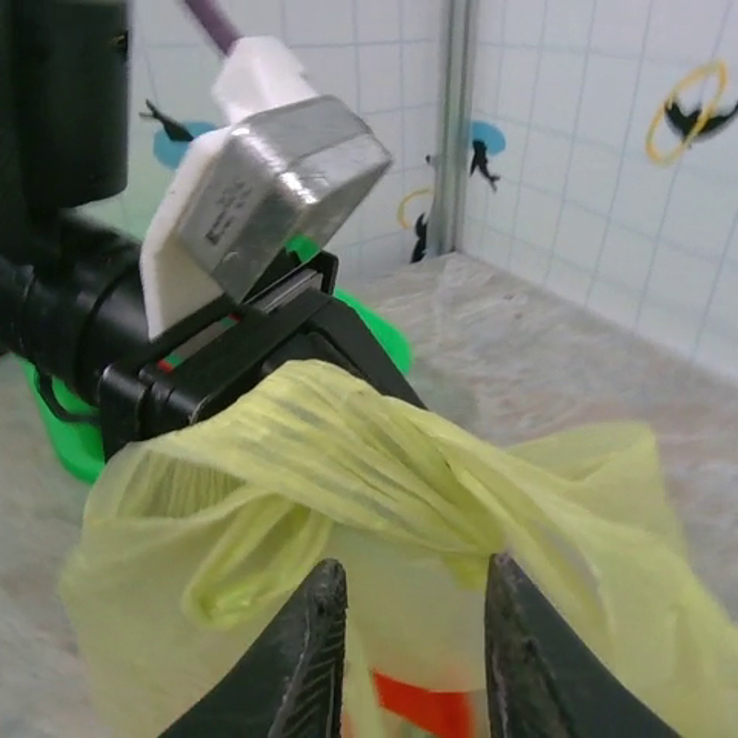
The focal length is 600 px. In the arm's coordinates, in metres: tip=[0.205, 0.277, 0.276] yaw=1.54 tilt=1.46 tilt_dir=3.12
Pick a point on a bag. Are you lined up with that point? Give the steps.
Bag: at (209, 515)
Where the gripper would land if lowered straight down: below the image
Error right in the image: about -0.046 m
Error up in the image: about 0.035 m
Image right, in the arm's axes = (cos(yaw), sin(yaw)) = (cos(1.54), sin(1.54)) = (0.031, 1.000)
Image up, in the arm's axes = (-sin(yaw), cos(yaw)) = (-1.000, 0.031)
Move = error right * image right + error up * image up = -0.046 * (0.031, 1.000) + 0.035 * (-1.000, 0.031) = (-0.036, -0.045) m
New position = tip + move = (0.205, 0.277) + (-0.036, -0.045) = (0.169, 0.232) m
Distance to move = sqrt((-0.036)^2 + (-0.045)^2) = 0.058 m
Lined up (within 0.02 m)? 0.058 >= 0.02, so no
